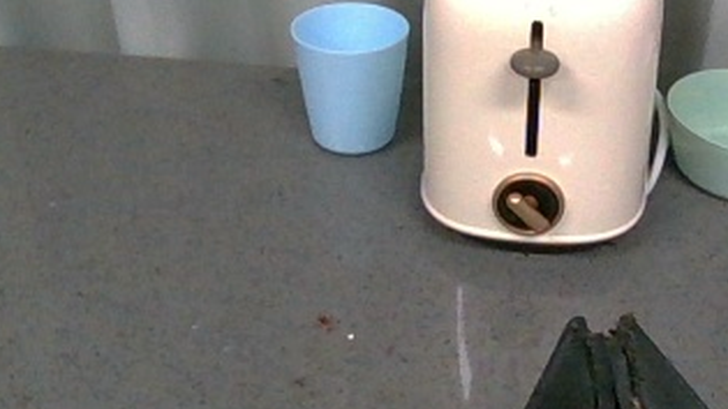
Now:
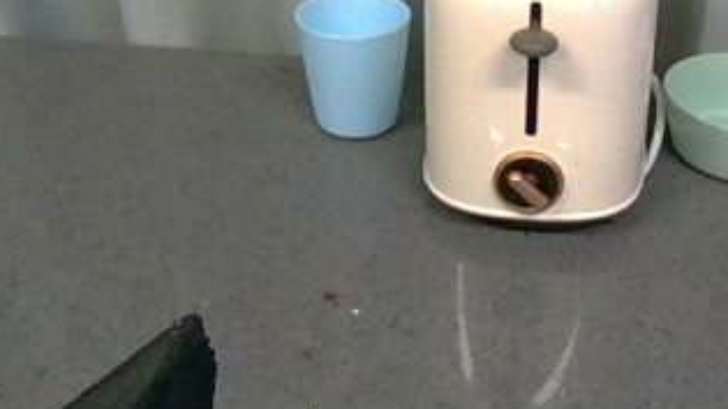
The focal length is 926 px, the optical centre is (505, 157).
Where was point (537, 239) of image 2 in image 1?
[536, 260]
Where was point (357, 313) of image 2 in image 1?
[352, 338]
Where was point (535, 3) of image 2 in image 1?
[536, 22]
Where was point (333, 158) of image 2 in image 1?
[329, 174]
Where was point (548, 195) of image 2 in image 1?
[549, 217]
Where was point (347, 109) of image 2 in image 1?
[344, 125]
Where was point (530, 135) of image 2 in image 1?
[530, 156]
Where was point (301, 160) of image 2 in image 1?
[296, 177]
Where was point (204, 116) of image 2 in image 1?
[198, 130]
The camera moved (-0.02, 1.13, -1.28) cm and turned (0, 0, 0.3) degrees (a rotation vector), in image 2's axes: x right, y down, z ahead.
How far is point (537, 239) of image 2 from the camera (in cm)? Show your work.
In image 1: (536, 260)
Lens distortion: small
Without the rotation = (536, 260) rotated by (0, 0, -0.3) degrees = (537, 260)
Parallax in y = 260 - 239 = 21 px
Pixels from centre = 260 - 157 = 103 px
Depth = (focal length × move down - pixels from centre × move ahead) / parallax = (926 × 1.13 - 103 × (-1.28)) / 21 = (1046.38 - (-131.84)) / 21 = 1178.22 / 21 = 56.1 cm
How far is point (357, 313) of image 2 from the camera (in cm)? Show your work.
In image 1: (352, 338)
Lens distortion: small
Without the rotation = (352, 338) rotated by (0, 0, -0.3) degrees = (353, 339)
Parallax in y = 339 - 313 = 26 px
Pixels from centre = 339 - 157 = 182 px
Depth = (focal length × move down - pixels from centre × move ahead) / parallax = (926 × 1.13 - 182 × (-1.28)) / 26 = (1046.38 - (-232.96)) / 26 = 1279.34 / 26 = 49.2 cm
